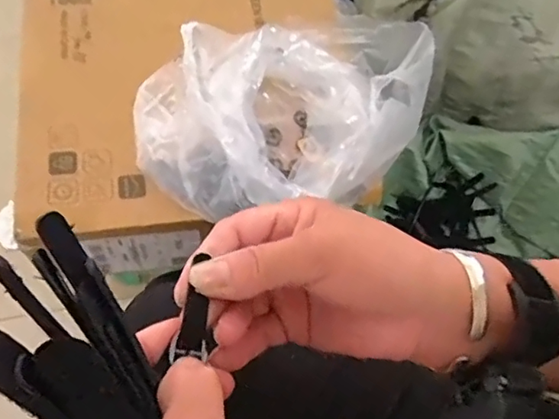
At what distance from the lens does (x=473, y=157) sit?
84.7cm

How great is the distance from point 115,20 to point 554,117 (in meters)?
0.664

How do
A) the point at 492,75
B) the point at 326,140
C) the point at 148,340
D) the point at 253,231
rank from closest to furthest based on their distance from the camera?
the point at 148,340, the point at 253,231, the point at 326,140, the point at 492,75

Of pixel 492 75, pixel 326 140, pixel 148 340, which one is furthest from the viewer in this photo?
pixel 492 75

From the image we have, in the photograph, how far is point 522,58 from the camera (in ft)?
2.703

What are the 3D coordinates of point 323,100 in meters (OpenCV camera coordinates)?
(0.047, -0.118, 0.583)

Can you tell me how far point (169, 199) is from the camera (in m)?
0.551

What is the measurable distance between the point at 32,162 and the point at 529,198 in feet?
2.199

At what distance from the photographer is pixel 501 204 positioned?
0.838 metres

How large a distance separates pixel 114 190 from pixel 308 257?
0.363 m

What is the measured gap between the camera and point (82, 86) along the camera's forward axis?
594 mm

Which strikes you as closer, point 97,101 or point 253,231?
point 253,231

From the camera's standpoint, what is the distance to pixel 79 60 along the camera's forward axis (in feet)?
1.981

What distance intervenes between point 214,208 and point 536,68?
57.7cm

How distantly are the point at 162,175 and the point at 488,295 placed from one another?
14.62 inches

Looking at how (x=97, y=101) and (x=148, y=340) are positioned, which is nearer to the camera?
(x=148, y=340)

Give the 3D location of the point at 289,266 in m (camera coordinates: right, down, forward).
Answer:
(0.005, 0.025, 0.241)

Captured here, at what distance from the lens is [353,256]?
0.788ft

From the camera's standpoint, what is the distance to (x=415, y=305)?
24.6 cm

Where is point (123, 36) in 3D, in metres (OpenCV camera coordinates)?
(-0.181, -0.201, 0.624)

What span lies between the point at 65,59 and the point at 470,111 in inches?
24.59

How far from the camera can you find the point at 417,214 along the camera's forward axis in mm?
894

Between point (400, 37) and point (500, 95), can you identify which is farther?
point (500, 95)
